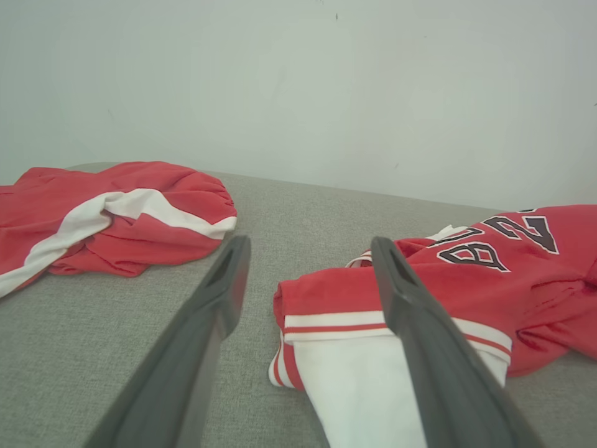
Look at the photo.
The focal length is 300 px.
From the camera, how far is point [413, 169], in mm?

Roughly 653 millimeters from the viewpoint.

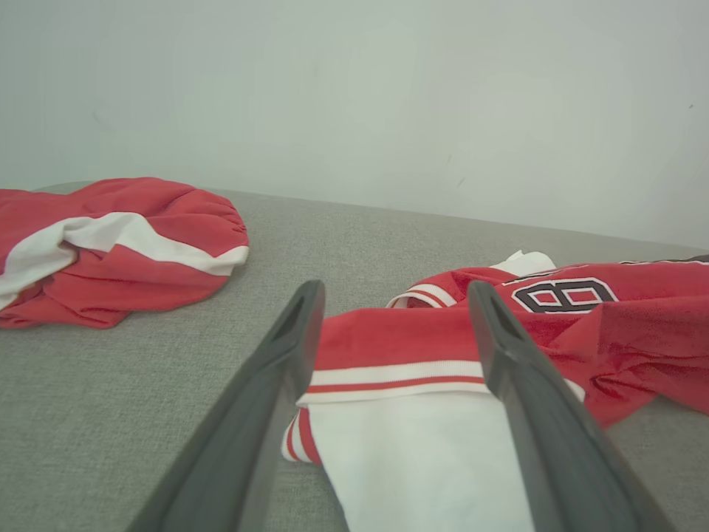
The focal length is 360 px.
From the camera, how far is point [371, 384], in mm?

Roughly 181 millimeters from the viewpoint.

